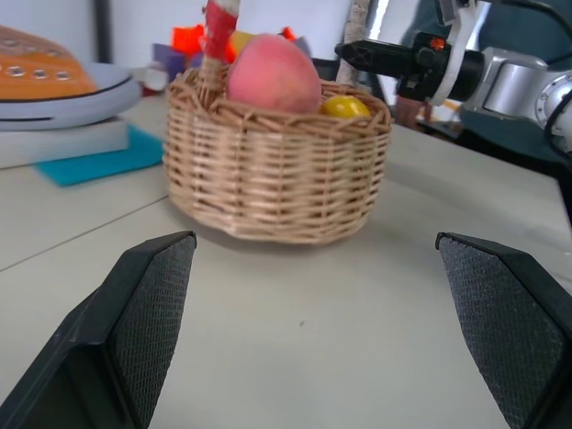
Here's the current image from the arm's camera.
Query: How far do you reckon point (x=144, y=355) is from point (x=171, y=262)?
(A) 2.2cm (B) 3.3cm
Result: (A) 2.2cm
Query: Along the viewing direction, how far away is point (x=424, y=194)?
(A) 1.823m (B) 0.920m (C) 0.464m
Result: (C) 0.464m
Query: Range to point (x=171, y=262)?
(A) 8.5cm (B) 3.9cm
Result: (A) 8.5cm
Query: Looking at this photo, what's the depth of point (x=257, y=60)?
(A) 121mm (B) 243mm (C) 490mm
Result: (B) 243mm
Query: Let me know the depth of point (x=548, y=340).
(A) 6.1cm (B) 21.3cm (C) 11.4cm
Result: (A) 6.1cm
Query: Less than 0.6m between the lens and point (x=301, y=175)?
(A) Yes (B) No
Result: (A) Yes
